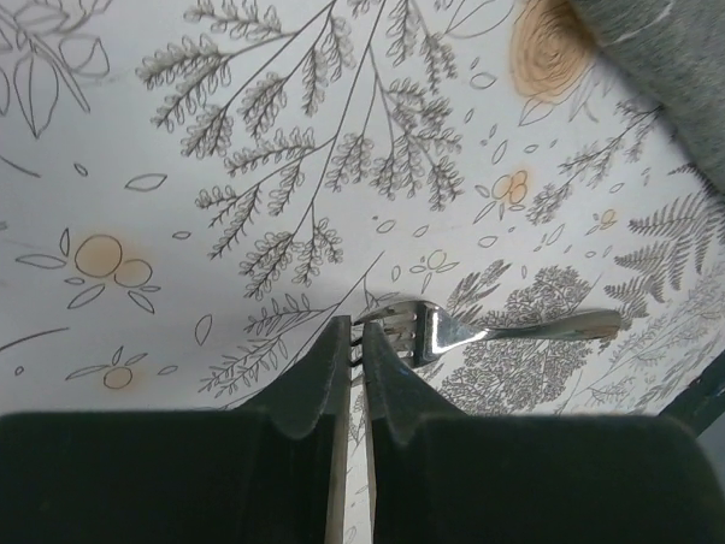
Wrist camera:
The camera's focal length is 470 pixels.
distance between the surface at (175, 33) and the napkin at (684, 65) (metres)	0.17
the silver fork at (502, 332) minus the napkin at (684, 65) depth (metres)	0.06
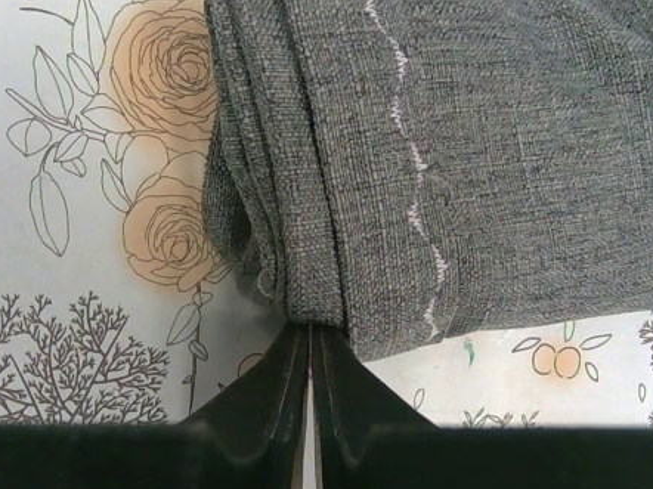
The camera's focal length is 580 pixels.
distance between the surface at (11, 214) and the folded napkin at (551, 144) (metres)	0.13
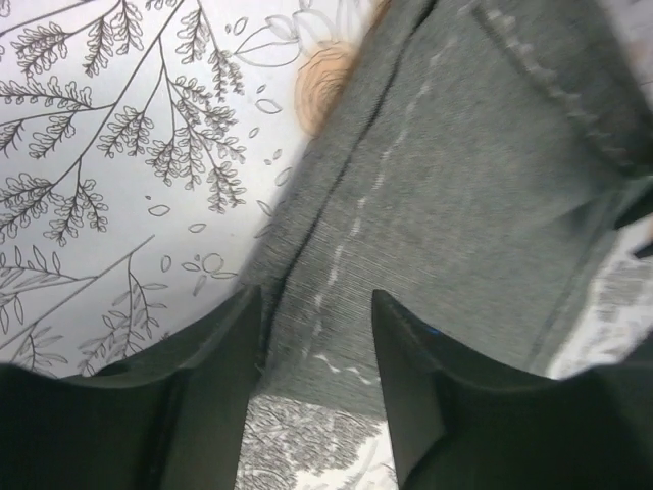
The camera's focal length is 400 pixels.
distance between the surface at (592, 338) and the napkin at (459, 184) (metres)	0.23
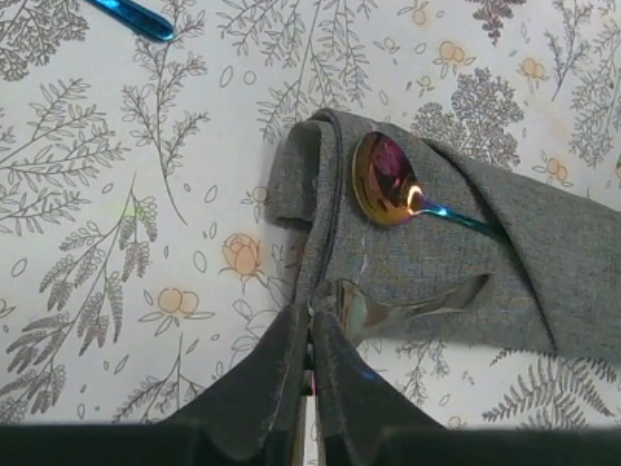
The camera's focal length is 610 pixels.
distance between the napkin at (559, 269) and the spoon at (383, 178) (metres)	0.12
